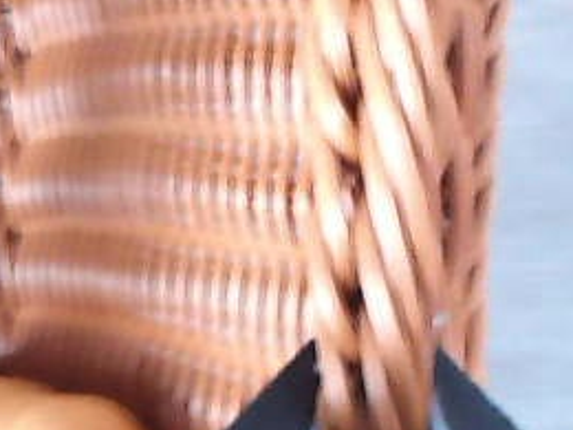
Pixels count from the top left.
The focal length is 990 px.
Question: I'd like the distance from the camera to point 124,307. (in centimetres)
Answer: about 21.5 centimetres

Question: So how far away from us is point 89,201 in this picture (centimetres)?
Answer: about 23.1 centimetres

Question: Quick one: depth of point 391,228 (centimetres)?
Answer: about 10.3 centimetres

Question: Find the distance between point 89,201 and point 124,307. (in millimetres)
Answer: about 30 millimetres

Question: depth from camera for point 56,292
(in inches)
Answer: about 9.3 inches

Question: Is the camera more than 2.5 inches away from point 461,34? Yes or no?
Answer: yes

